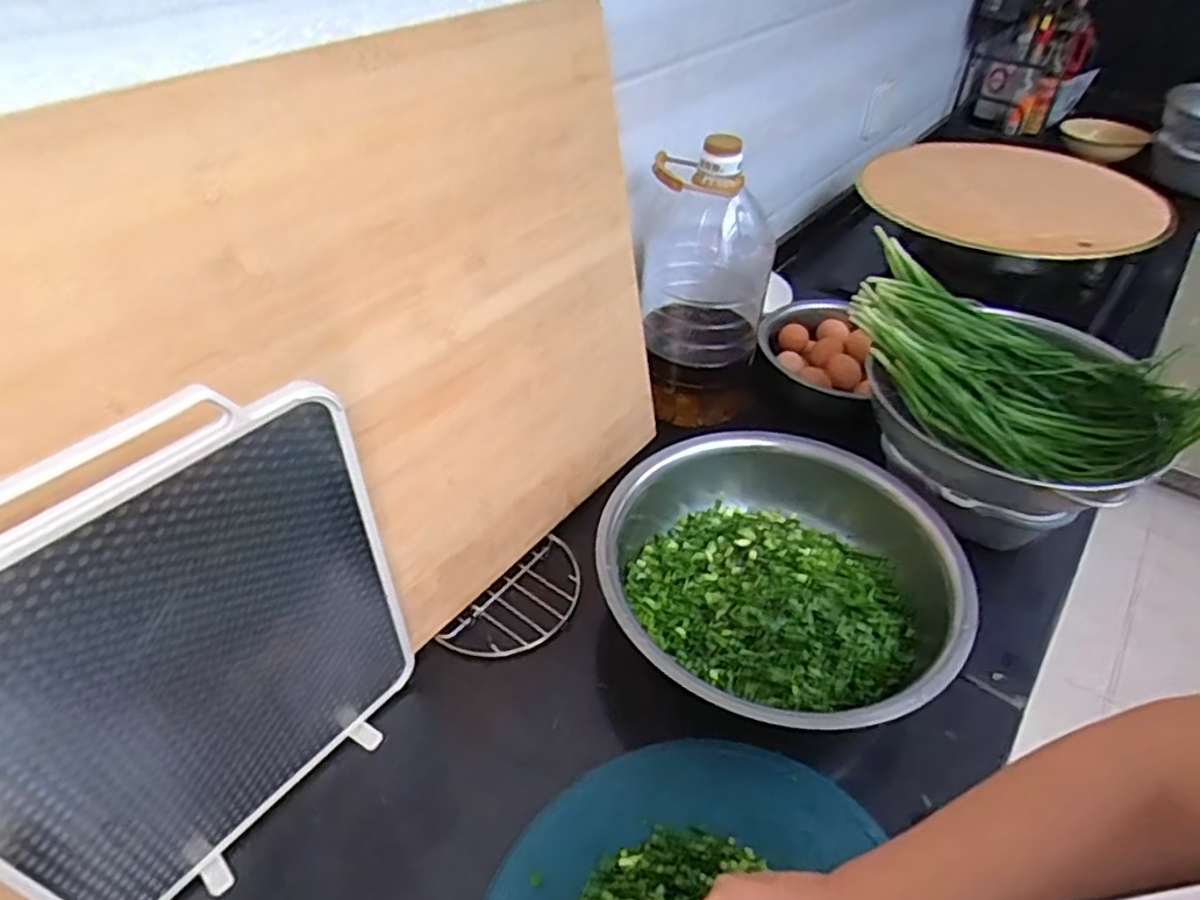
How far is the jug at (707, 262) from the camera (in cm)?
88.8
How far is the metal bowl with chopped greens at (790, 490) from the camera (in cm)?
71.7
